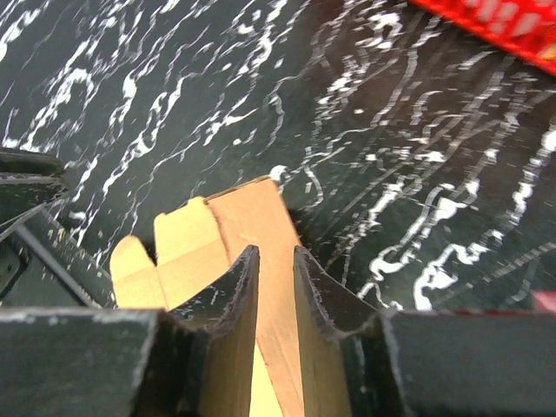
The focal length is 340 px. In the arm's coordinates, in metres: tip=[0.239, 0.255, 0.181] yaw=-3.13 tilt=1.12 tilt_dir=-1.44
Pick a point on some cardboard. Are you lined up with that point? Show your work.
Cardboard: pixel (200, 239)
Going straight down, the gripper lands at: (325, 275)
Error right in the picture ≈ -0.121 m
Error up in the picture ≈ 0.036 m
Picture right, in the arm's axes = (cos(yaw), sin(yaw)) = (cos(-3.13), sin(-3.13)) = (-1.000, -0.012)
Picture up, in the arm's axes = (-sin(yaw), cos(yaw)) = (0.012, -1.000)
Move = error right · picture right + error up · picture up = -0.121 · (-1.000, -0.012) + 0.036 · (0.012, -1.000) = (0.121, -0.035) m
New position = tip + move = (0.239, 0.255) + (0.121, -0.035) = (0.360, 0.220) m
Length of the move = √(0.121² + (-0.035)²) = 0.126 m
Lined up (within 0.02 m)? 0.126 ≥ 0.02, so no
